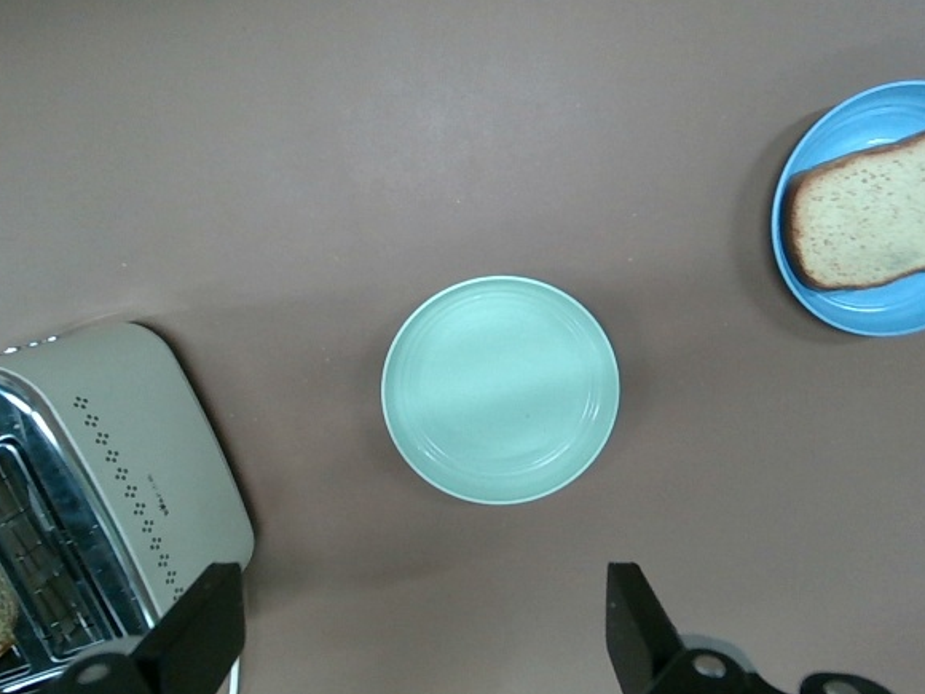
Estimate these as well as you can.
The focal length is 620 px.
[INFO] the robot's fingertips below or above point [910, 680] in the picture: above
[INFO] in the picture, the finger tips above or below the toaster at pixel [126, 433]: below
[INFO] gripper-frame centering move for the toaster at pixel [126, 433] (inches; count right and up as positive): -9, -1
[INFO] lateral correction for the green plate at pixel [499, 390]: right
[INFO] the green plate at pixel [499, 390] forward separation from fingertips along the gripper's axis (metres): 0.37
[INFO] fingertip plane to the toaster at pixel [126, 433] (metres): 0.26
